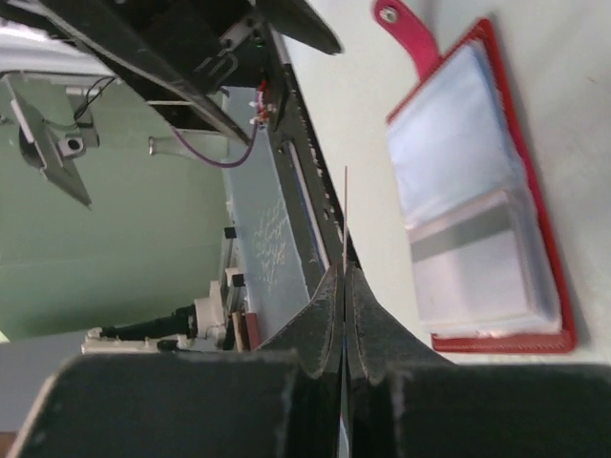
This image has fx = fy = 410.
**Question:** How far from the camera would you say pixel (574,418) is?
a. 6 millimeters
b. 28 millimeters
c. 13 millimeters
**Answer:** b

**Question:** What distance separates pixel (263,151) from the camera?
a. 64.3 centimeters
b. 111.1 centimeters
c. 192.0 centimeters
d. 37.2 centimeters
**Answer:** a

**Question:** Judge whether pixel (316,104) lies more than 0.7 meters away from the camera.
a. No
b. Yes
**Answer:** a

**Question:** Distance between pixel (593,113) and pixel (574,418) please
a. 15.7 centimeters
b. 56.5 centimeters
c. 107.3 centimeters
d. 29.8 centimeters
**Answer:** a

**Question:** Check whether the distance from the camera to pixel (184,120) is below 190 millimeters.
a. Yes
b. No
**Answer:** b

